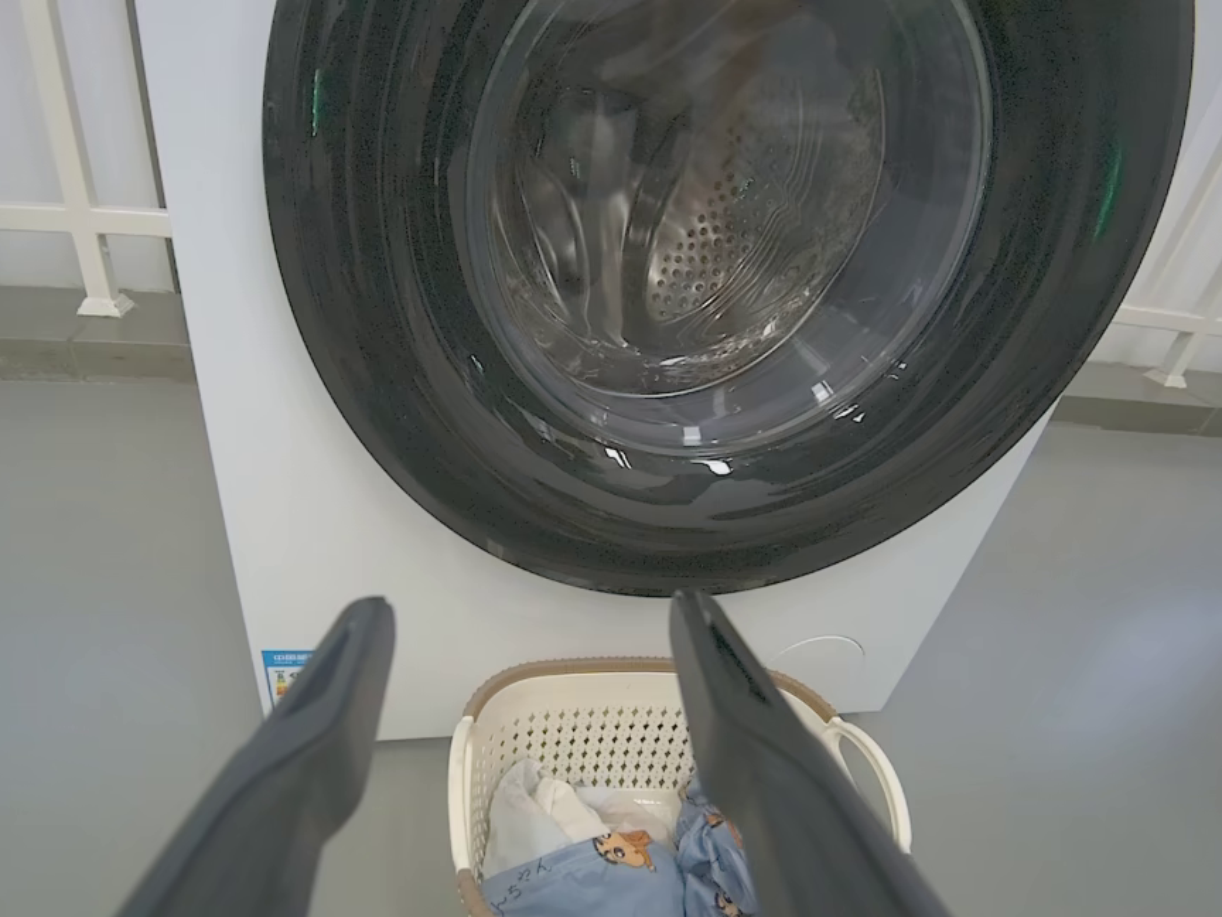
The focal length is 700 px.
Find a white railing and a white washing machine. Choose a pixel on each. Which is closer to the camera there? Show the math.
White railing: at (78, 217), depth ≈ 104.8 cm
White washing machine: at (656, 266), depth ≈ 44.3 cm
Compare the depths: 44.3 < 104.8
Answer: white washing machine
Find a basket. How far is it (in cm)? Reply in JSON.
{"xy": [587, 716], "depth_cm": 55.5}
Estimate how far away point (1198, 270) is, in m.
1.420
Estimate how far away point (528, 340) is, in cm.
43.1
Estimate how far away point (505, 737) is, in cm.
53.4
